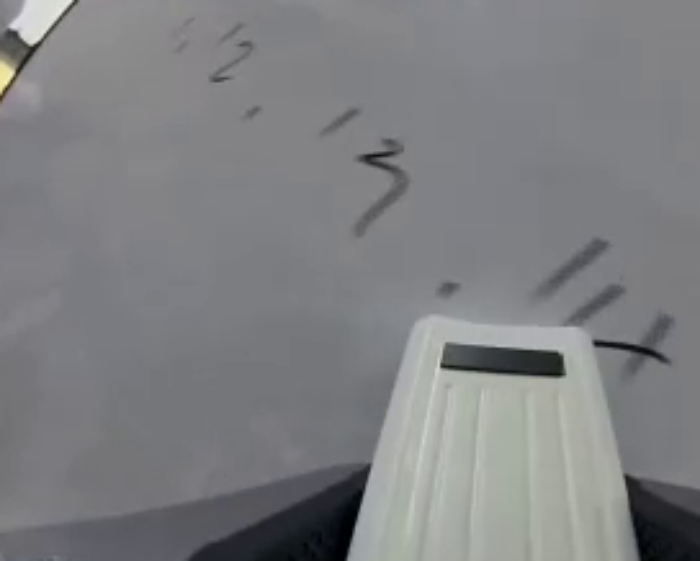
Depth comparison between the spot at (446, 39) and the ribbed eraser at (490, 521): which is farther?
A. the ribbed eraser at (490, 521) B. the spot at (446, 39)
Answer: B
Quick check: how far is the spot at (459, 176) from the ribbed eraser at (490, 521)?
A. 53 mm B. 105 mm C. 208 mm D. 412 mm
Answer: B
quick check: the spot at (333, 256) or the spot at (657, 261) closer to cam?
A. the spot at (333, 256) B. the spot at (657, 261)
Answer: B
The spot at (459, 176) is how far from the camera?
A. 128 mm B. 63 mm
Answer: A
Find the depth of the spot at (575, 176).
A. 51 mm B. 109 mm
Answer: B
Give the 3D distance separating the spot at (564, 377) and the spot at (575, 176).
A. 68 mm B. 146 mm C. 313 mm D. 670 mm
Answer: A
